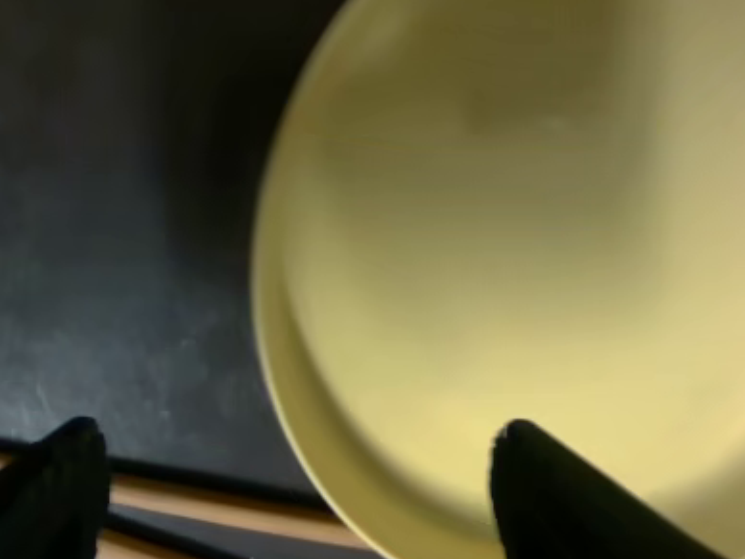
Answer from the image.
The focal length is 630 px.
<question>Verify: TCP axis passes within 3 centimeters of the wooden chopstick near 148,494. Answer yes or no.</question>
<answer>No.</answer>
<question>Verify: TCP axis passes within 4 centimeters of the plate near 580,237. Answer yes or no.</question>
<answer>No.</answer>
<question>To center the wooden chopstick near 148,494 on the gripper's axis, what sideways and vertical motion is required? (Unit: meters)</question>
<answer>Left by 0.036 meters / down by 0.058 meters.</answer>
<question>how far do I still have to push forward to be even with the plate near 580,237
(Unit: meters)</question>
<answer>0.077 meters.</answer>
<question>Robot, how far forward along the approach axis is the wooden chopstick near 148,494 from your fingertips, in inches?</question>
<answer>1.7 inches.</answer>
